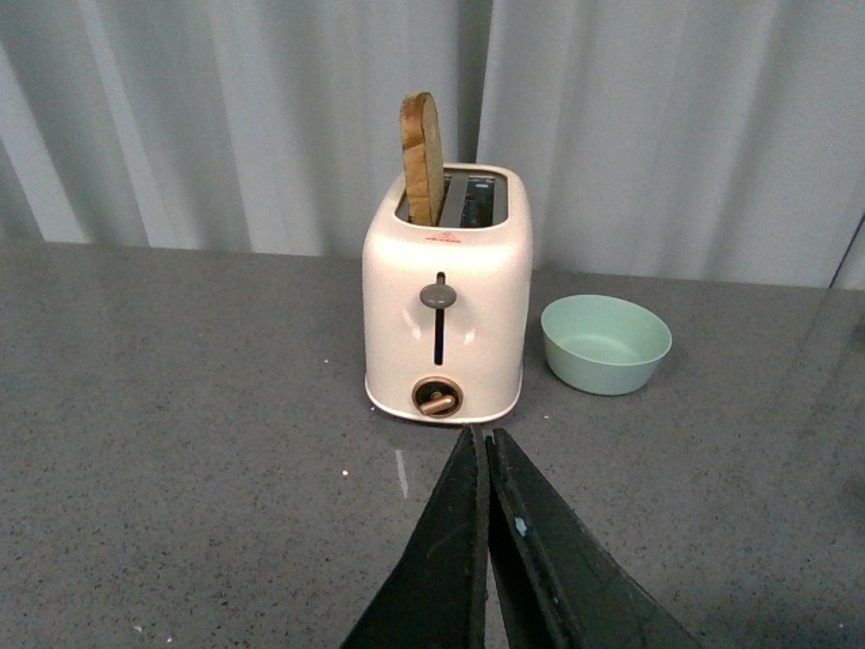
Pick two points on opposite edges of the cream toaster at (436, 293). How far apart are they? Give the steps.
Actual size ≈ 12.1 cm
Edges: (362, 293), (529, 293)
Size in pixels = 529 - 362 = 167 px
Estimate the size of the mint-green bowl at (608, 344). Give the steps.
Actual size ≈ 11.5 cm
Edges: (545, 344), (671, 344)
Size in pixels = 671 - 545 = 126 px
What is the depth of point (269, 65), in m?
0.588
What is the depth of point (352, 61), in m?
0.605
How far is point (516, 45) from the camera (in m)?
0.553
